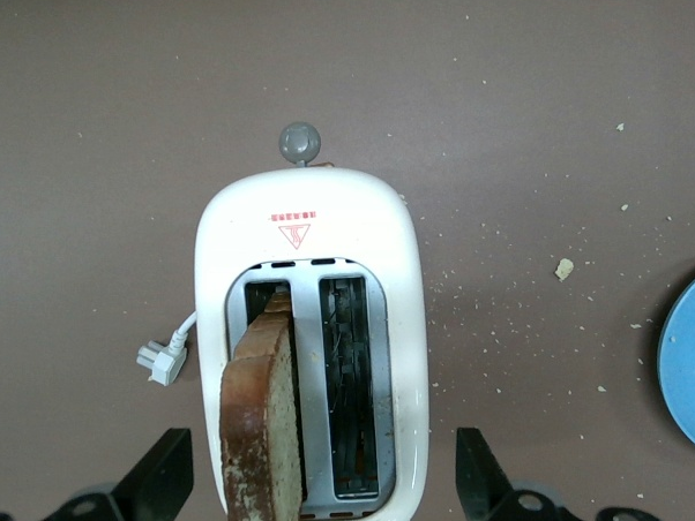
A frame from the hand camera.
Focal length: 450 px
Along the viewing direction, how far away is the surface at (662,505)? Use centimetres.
The camera is 40.4 cm from the surface at (662,505).
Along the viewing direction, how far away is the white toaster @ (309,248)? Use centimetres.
The camera is 24.1 cm from the white toaster @ (309,248).
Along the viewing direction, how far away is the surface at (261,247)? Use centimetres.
The camera is 24.2 cm from the surface at (261,247).
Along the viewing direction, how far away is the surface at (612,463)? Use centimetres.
The camera is 40.4 cm from the surface at (612,463).
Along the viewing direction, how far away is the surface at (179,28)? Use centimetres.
The camera is 39.6 cm from the surface at (179,28).
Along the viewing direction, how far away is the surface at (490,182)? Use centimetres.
The camera is 39.3 cm from the surface at (490,182).
